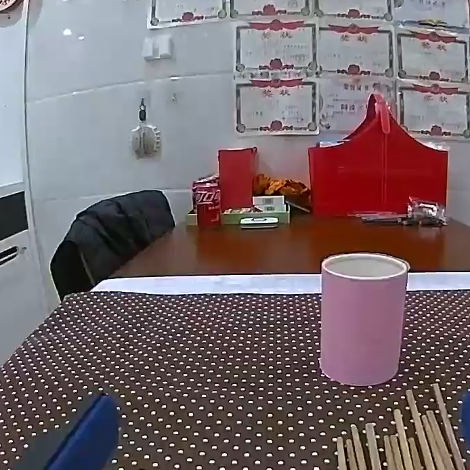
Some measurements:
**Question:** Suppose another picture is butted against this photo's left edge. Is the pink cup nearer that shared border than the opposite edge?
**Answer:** no

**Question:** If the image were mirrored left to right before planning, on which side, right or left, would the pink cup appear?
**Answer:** left

